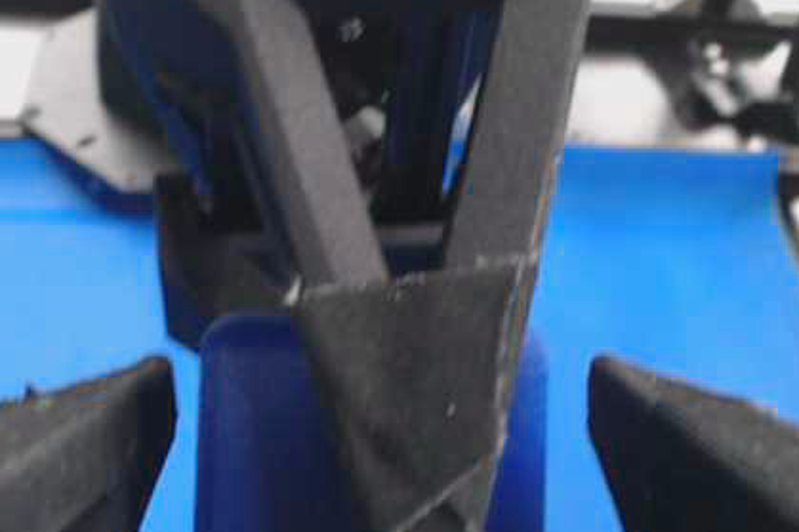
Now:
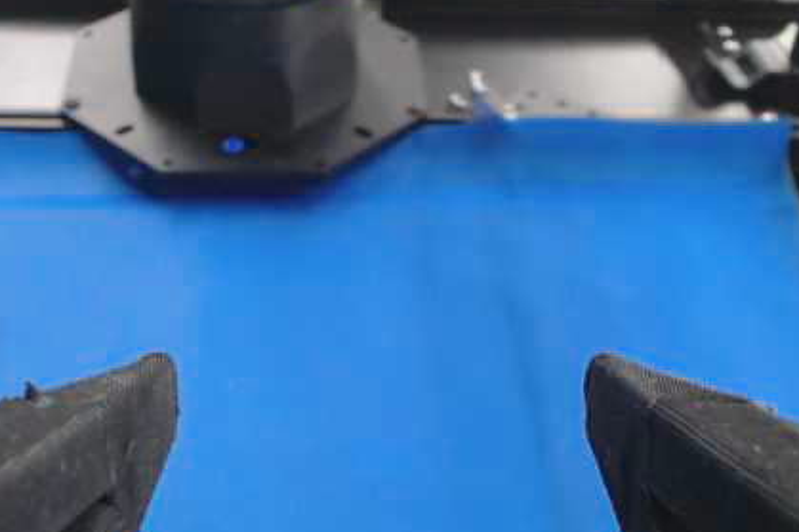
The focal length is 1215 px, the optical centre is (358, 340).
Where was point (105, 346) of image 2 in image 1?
[58, 373]
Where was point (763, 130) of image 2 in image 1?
[750, 161]
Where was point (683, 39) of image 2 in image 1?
[670, 57]
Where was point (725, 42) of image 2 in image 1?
[713, 65]
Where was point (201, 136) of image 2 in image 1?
[167, 151]
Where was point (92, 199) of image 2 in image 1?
[49, 212]
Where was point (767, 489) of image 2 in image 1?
on the gripper
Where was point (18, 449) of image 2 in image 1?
on the gripper
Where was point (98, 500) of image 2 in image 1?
on the gripper
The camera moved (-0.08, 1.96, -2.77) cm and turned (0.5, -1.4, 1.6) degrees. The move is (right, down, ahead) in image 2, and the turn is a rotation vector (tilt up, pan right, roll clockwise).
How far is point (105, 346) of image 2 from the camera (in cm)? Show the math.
Match in image 1: (58, 373)
Lens distortion: small
Corrected for the turn = (58, 373) rotated by (-0.5, 1.4, -1.6) degrees = (90, 391)
Parallax in y = 391 - 346 = 45 px
Pixels from centre = 391 - 340 = 51 px
Depth = (focal length × move down - pixels from centre × move ahead) / parallax = (1215 × 1.96 - 51 × (-2.77)) / 45 = (2381.4 - (-141.27)) / 45 = 2522.67 / 45 = 56.1 cm
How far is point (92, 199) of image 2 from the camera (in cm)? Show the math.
Match in image 1: (49, 212)
Lens distortion: small
Corrected for the turn = (49, 212) rotated by (-0.5, 1.4, -1.6) degrees = (77, 232)
Parallax in y = 232 - 199 = 33 px
Pixels from centre = 232 - 340 = -108 px
Depth = (focal length × move down - pixels from centre × move ahead) / parallax = (1215 × 1.96 - (-108) × (-2.77)) / 33 = (2381.4 - 299.16) / 33 = 2082.24 / 33 = 63.1 cm
